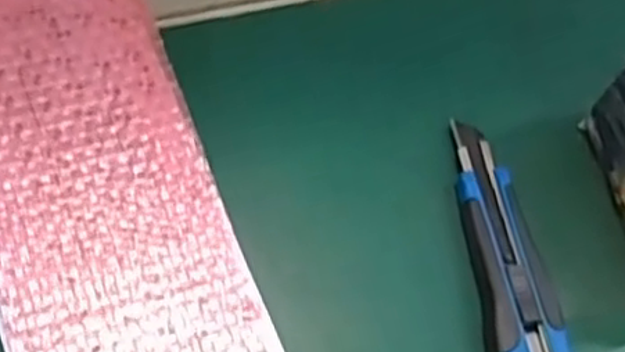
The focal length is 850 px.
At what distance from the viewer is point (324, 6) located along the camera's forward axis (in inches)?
21.99

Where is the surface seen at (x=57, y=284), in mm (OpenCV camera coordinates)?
(-126, 53, 407)

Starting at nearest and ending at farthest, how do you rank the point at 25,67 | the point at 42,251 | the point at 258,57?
the point at 42,251 < the point at 25,67 < the point at 258,57

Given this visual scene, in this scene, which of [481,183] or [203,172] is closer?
[203,172]

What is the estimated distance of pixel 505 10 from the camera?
1.899 feet

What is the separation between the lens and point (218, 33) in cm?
55.5

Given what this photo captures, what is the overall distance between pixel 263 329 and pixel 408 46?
236mm

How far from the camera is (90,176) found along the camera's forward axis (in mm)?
439

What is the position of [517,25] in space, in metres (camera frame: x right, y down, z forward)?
(0.134, -0.098, 0.580)

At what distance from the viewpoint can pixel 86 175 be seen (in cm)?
43.9

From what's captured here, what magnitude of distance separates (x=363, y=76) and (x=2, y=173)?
0.833 feet

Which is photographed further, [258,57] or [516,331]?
[258,57]

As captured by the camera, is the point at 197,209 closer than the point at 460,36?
Yes

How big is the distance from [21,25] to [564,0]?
34.9 centimetres

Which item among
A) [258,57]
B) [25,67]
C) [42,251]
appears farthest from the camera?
[258,57]

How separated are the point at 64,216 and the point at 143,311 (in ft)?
0.211

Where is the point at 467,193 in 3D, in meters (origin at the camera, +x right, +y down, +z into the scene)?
(0.087, 0.010, 0.488)

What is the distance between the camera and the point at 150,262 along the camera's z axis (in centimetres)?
42.4

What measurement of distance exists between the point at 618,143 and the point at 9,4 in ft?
1.180

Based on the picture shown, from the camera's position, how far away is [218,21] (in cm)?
55.0

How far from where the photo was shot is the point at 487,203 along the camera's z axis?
0.486 metres

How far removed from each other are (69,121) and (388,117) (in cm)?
22.6

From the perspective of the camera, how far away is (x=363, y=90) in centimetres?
58.3
